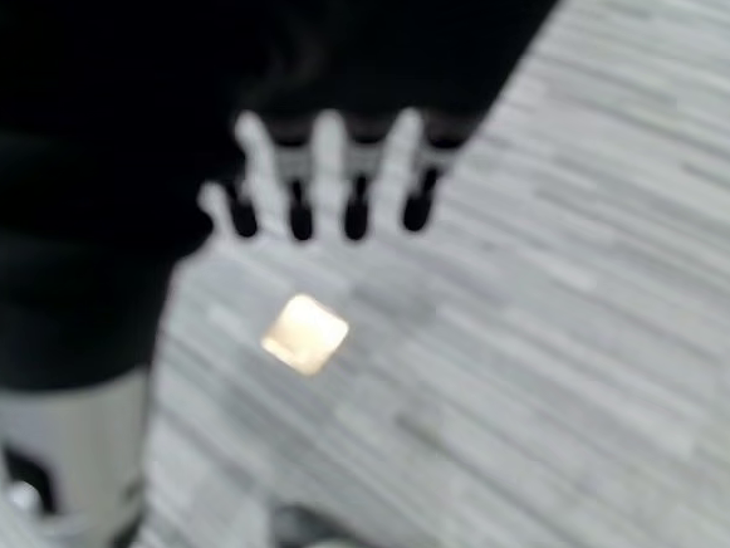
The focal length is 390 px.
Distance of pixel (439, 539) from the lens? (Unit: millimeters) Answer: 479 mm
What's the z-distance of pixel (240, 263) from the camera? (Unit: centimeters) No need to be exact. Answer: 67 cm
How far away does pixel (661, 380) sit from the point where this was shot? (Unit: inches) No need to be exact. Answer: 22 in
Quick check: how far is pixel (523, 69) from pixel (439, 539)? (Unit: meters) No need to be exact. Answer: 0.86 m
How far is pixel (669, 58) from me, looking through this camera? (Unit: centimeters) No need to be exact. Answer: 86 cm
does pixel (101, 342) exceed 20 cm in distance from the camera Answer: No
